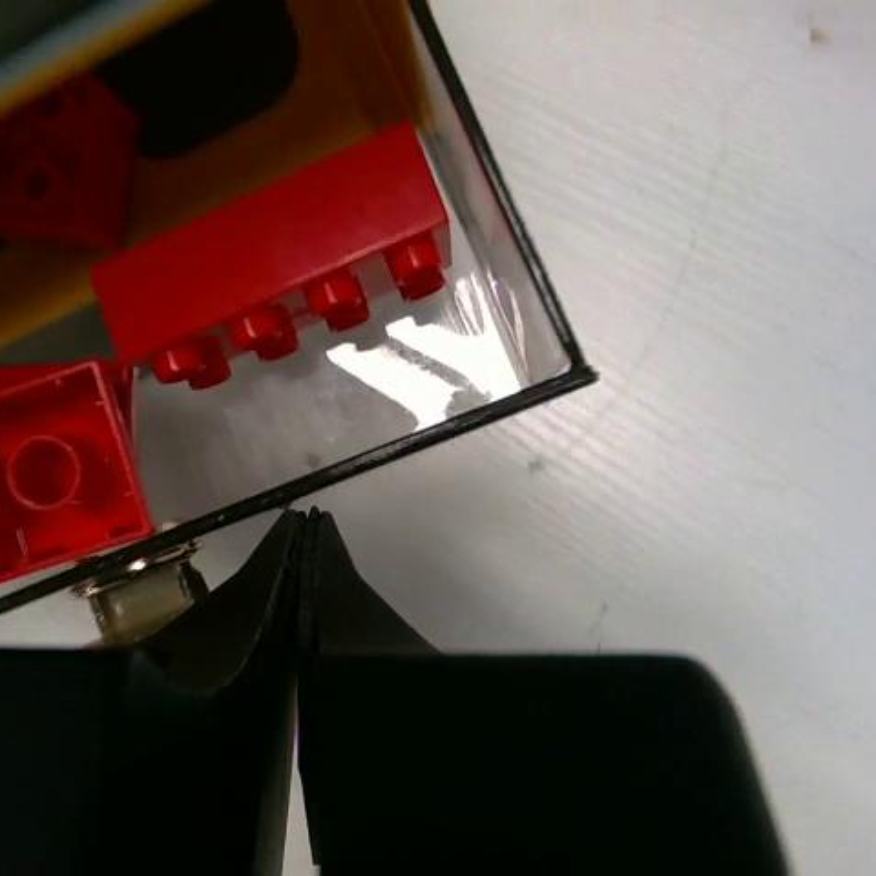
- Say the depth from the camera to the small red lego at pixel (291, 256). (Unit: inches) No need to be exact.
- I'd say 5 inches.
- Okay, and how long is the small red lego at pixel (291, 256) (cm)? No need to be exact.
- Roughly 6 centimeters.
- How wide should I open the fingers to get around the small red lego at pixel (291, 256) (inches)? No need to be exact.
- Maybe 1 inch.
